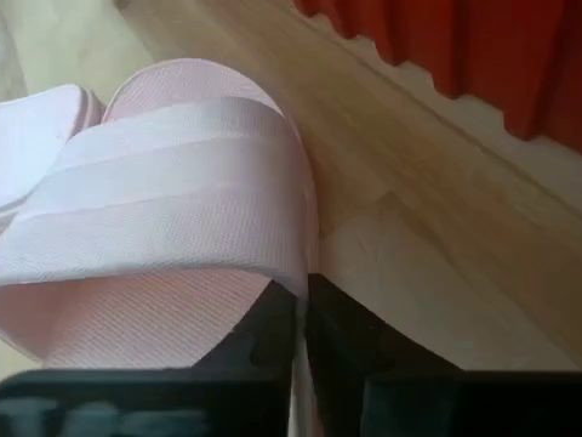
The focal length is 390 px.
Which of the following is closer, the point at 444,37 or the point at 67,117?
the point at 444,37

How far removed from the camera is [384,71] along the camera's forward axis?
179 mm

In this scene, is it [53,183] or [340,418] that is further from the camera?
[53,183]

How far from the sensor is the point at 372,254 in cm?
14.0

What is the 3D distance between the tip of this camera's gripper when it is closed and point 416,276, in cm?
4.5

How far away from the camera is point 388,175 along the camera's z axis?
6.06 inches

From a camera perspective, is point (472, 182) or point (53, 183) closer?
point (53, 183)

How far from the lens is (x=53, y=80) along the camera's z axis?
10.54 inches

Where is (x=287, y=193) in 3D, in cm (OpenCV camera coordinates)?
(-0.1, -0.7, 11.2)

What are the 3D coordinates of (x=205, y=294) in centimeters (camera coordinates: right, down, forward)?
(-2.9, 2.6, 13.3)

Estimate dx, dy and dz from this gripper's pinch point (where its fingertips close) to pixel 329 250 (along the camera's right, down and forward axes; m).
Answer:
(0.012, -0.007, 0.036)

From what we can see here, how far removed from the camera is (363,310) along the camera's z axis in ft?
0.271

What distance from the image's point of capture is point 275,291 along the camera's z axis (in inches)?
3.60

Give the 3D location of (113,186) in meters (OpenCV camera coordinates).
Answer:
(-0.050, -0.009, 0.107)

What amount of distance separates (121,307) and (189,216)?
0.056 meters

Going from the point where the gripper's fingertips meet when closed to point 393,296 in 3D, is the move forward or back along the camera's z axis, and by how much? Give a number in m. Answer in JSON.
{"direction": "forward", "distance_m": 0.022}

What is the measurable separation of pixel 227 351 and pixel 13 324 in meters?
0.085

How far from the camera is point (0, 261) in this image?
9.3 cm

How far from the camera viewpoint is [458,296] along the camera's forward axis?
126 millimetres

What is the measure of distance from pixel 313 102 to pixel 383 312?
0.101 meters

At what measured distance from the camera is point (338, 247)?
0.146 metres

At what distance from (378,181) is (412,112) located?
0.115 ft

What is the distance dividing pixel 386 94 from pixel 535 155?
0.062 meters

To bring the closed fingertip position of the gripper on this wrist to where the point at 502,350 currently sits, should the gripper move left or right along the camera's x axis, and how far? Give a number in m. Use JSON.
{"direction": "right", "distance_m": 0.058}

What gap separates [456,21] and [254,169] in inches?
3.46

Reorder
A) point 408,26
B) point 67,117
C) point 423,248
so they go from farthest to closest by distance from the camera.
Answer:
1. point 67,117
2. point 408,26
3. point 423,248

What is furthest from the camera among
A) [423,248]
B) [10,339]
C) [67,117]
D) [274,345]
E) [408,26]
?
[67,117]
